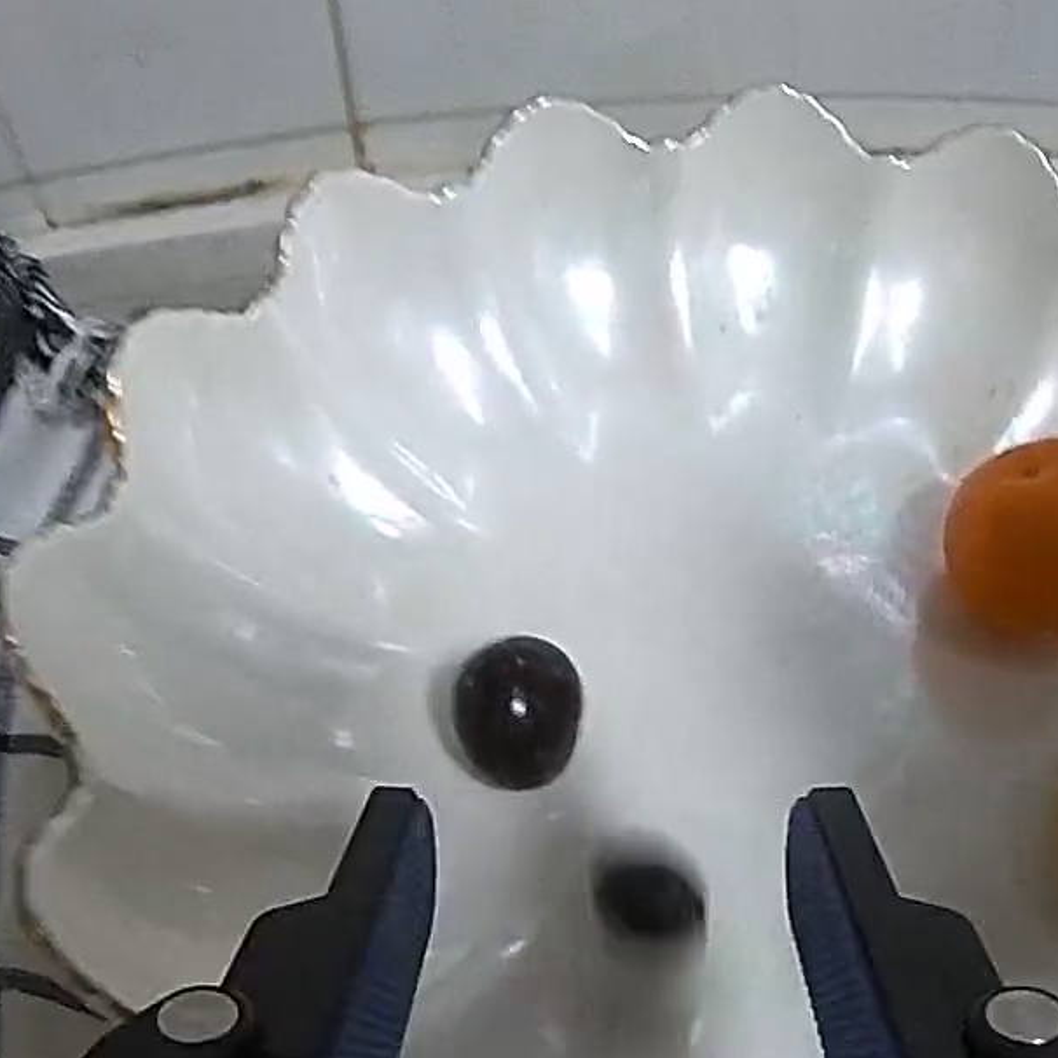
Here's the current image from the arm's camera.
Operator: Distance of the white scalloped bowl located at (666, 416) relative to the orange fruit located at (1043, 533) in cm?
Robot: 10.3
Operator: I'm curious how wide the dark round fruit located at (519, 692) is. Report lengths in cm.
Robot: 2.4
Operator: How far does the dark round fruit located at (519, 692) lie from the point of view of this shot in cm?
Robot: 20.0
